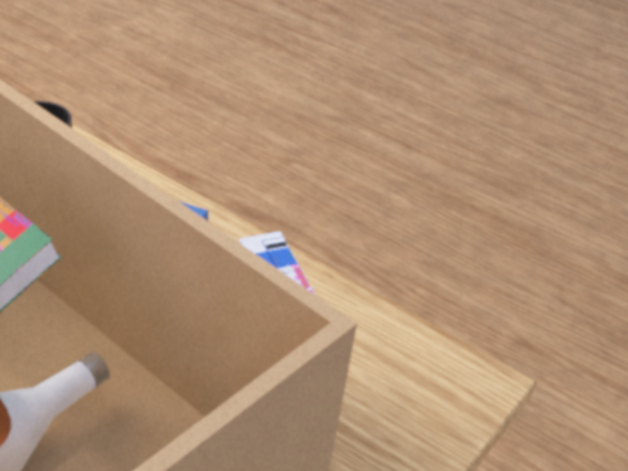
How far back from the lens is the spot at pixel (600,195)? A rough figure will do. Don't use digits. Two hundred fifty-nine centimetres.
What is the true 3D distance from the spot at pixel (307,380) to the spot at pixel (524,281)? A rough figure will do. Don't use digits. One hundred sixty-six centimetres.
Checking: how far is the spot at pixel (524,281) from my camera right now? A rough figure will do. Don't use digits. Two hundred thirty-one centimetres.
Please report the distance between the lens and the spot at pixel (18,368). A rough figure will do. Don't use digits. Ninety-four centimetres.
